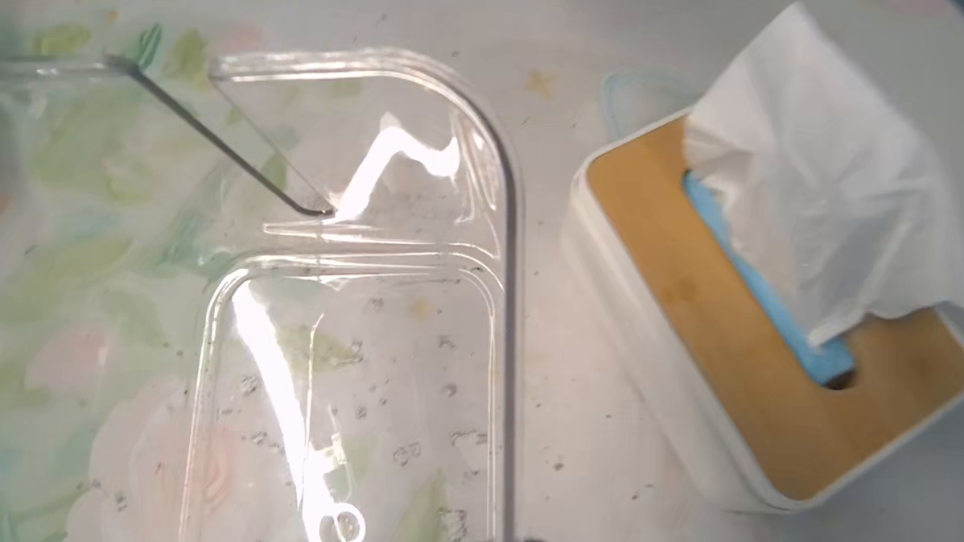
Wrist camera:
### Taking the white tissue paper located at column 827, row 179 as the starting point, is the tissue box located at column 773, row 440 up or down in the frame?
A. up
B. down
B. down

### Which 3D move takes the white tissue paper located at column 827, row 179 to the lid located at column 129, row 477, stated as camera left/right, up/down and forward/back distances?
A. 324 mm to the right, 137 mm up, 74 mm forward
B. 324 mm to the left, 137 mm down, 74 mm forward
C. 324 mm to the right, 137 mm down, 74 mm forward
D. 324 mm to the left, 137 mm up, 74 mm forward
B. 324 mm to the left, 137 mm down, 74 mm forward

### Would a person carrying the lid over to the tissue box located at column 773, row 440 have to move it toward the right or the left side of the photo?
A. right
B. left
A. right

